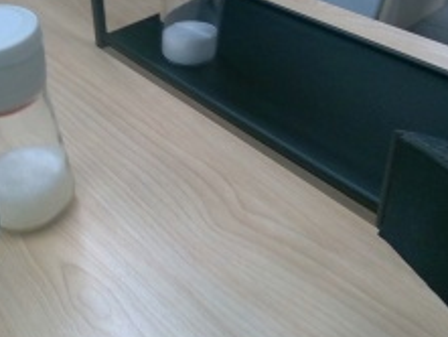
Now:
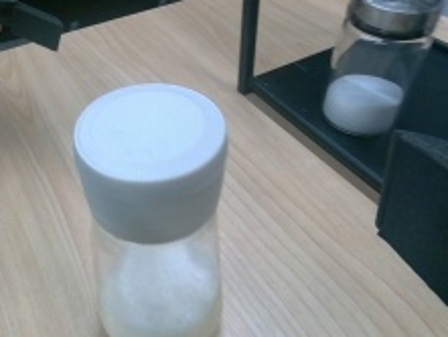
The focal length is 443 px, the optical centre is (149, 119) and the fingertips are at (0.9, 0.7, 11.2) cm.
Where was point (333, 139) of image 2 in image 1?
[170, 71]
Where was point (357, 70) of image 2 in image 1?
[182, 16]
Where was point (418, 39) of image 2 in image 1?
out of view
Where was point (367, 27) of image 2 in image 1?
out of view
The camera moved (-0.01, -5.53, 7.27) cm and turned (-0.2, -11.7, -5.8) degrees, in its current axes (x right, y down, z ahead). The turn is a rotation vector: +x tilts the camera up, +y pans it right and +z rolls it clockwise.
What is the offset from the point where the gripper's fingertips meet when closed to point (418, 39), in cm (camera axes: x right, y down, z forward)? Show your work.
In image 1: out of view, so can't triangulate
Depth by eye ≈ 28.0 cm
Right of the camera ≈ 17.2 cm
Down from the camera ≈ -5.1 cm
Offset = (right, down, depth) - fingertips = (17.2, -5.1, 28.0) - (0.9, 0.7, 11.2) = (16.3, -5.8, 16.8) cm
Between the fingers? no
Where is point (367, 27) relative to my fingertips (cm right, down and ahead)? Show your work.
In image 1: out of view, so can't triangulate
Depth by eye ≈ 28.6 cm
Right of the camera = (x - centre x) × depth / focal length = (367 - 149) × 28.6 / 443 = 14.1 cm
Down from the camera = (y - centre y) × depth / focal length = (27 - 119) × 28.6 / 443 = -5.9 cm
Offset = (right, down, depth) - fingertips = (14.1, -5.9, 28.6) - (0.9, 0.7, 11.2) = (13.2, -6.6, 17.4) cm
Between the fingers? no
